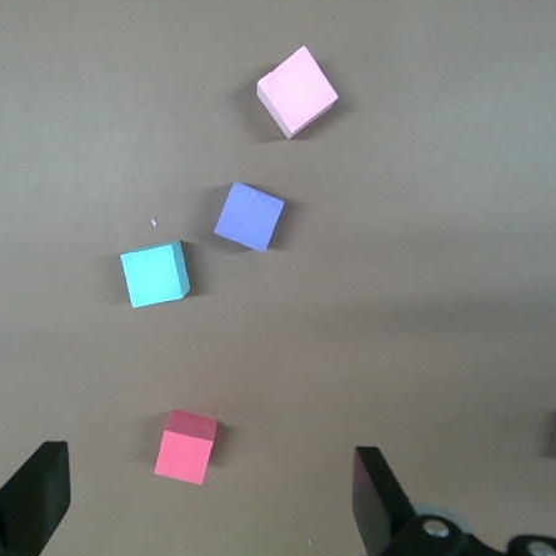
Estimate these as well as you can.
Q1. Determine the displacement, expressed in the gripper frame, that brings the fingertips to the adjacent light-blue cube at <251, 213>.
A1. 2.0 centimetres right; 11.1 centimetres up; 37.0 centimetres forward

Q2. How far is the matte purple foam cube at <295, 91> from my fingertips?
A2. about 43.0 centimetres

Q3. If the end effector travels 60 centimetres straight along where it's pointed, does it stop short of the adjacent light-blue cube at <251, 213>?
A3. no

